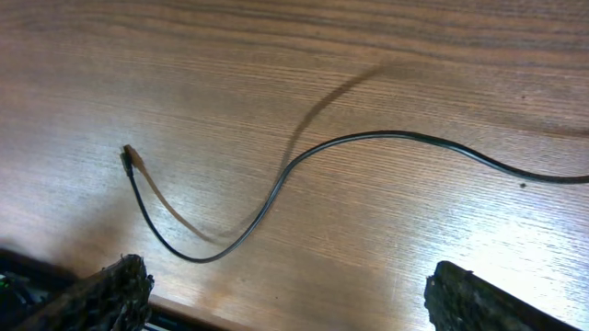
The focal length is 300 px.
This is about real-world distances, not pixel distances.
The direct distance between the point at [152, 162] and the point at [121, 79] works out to 8.3 cm.
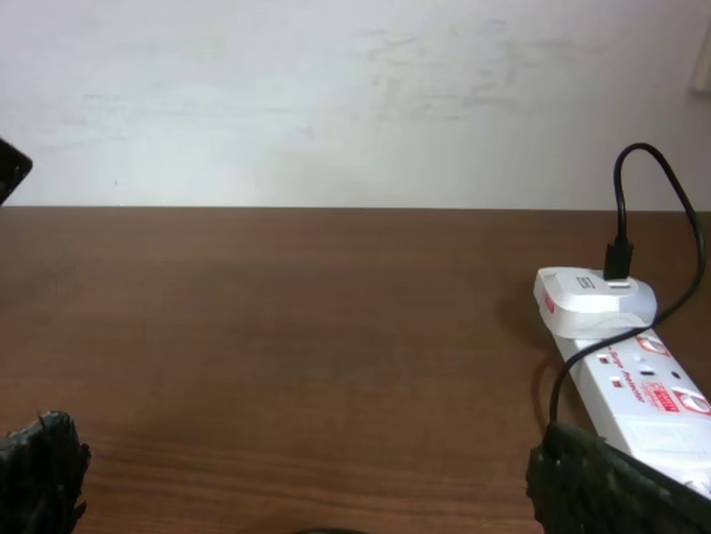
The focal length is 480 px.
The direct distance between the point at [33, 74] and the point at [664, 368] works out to 70.6 cm.
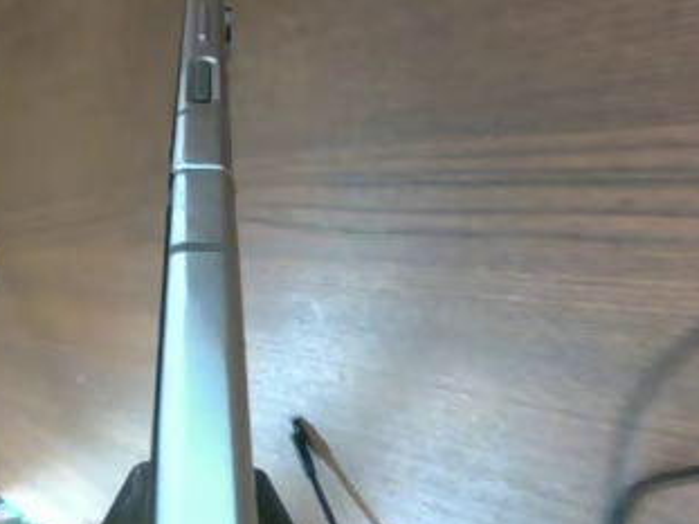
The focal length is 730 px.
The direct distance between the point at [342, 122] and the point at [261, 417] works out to 20.0 cm.
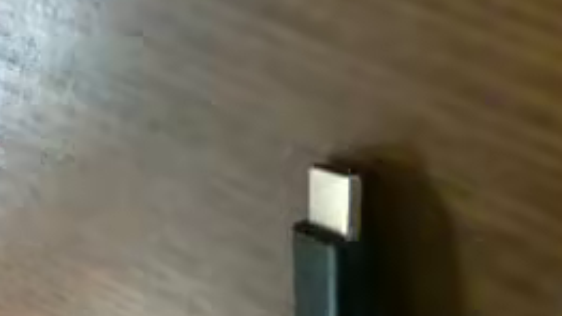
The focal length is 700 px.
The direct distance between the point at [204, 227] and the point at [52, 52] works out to 3.0 cm.
